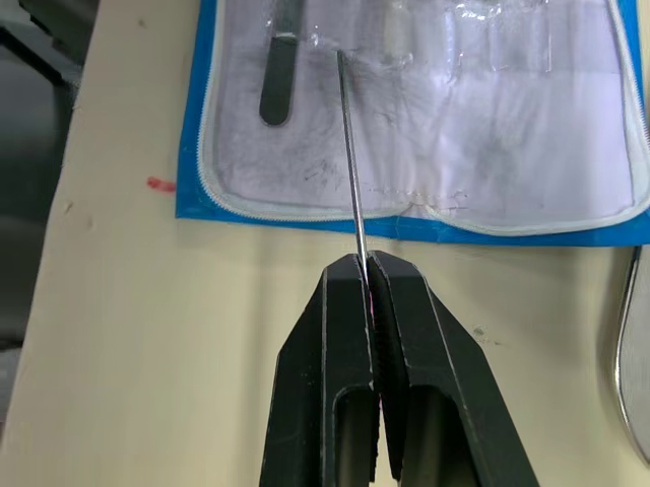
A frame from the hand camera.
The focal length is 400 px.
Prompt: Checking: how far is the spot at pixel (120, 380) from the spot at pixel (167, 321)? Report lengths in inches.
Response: roughly 1.0 in

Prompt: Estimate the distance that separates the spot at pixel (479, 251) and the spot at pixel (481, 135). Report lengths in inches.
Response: roughly 1.9 in

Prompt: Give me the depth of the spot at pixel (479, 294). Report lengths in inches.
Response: roughly 6.6 in

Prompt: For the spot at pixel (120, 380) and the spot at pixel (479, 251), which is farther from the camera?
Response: the spot at pixel (479, 251)

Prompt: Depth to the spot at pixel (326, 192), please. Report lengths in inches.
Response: roughly 5.9 in

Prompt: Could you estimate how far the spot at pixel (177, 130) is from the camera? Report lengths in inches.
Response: roughly 5.7 in

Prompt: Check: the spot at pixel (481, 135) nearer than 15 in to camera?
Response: yes

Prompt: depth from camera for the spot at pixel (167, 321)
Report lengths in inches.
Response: roughly 5.5 in

